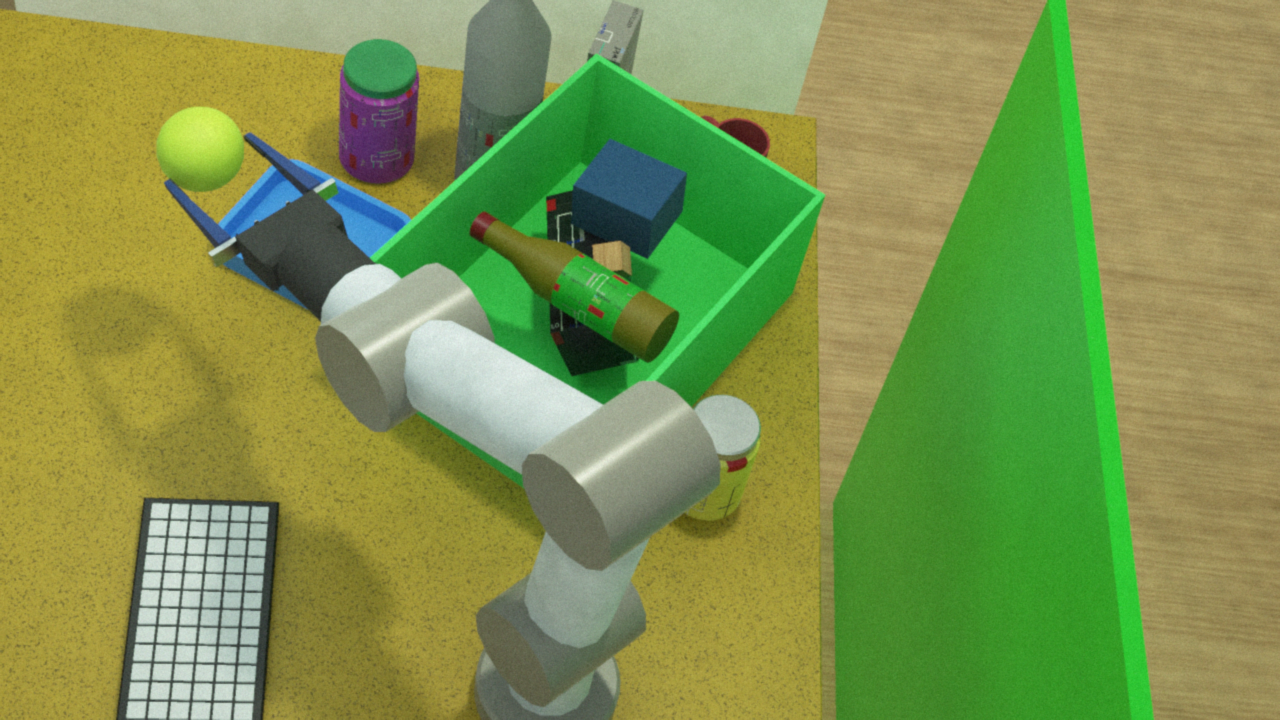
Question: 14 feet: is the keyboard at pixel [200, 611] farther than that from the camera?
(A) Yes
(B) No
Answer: B

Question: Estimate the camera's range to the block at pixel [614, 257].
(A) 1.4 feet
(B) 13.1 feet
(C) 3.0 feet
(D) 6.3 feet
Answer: D

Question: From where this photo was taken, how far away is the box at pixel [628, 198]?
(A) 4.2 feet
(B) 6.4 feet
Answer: B

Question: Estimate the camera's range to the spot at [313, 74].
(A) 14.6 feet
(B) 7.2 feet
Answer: B

